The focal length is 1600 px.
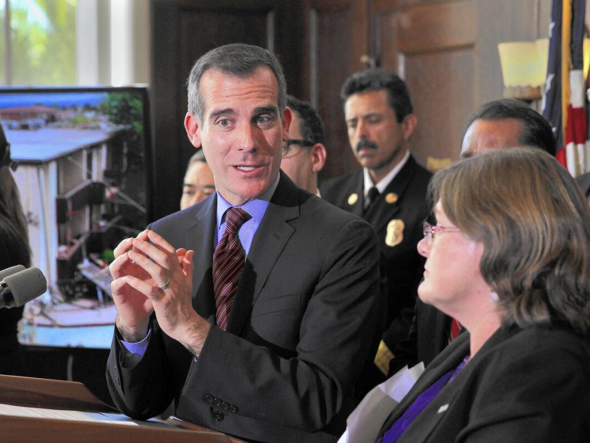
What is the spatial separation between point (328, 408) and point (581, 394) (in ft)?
2.92

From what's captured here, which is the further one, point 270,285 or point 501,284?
point 270,285

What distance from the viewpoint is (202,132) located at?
3970mm

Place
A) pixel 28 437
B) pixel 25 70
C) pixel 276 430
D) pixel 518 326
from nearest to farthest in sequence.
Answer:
pixel 28 437
pixel 518 326
pixel 276 430
pixel 25 70

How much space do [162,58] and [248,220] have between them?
649cm

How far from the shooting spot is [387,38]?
34.6 ft

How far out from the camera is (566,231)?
113 inches

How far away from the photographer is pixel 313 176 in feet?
21.4

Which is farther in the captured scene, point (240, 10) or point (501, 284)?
point (240, 10)

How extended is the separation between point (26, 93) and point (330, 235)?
375 centimetres

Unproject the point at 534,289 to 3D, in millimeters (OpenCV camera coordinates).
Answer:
(430, 122, 2871)

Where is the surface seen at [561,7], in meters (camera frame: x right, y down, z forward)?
(1.24, -0.99, 7.46)

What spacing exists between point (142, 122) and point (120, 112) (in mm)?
108

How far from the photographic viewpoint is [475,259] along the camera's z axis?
2.97 metres

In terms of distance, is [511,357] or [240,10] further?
[240,10]

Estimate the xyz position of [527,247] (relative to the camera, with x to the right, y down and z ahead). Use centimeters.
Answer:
(41, 5, 286)

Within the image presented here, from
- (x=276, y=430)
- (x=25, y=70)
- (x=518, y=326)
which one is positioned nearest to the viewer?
(x=518, y=326)

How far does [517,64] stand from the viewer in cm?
806

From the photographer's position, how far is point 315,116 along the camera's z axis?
6.61 meters

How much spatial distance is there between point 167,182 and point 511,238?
7.61 m

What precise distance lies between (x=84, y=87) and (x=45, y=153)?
0.36 meters

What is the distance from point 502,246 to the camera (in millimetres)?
2883

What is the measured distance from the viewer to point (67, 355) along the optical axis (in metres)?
7.45
